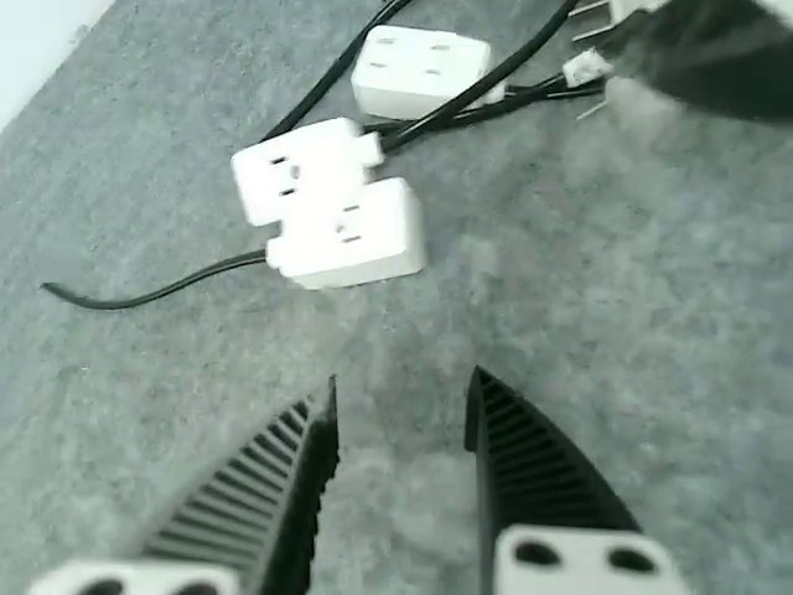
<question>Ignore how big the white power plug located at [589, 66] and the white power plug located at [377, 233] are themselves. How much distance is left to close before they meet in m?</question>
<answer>0.069 m</answer>
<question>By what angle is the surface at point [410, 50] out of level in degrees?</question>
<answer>10°</answer>
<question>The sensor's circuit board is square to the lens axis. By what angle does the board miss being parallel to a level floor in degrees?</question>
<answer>30°</answer>
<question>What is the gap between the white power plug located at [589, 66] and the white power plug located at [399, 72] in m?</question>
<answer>0.027 m</answer>
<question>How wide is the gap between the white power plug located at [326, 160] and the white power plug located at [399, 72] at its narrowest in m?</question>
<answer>0.014 m</answer>
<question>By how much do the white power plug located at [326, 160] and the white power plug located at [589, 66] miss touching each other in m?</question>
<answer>0.071 m</answer>
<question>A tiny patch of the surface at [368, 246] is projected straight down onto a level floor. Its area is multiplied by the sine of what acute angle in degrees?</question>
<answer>84°</answer>
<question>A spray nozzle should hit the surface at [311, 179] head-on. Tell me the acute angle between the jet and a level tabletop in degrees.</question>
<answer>72°</answer>
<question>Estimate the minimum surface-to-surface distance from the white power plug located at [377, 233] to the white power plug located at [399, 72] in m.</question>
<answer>0.037 m</answer>
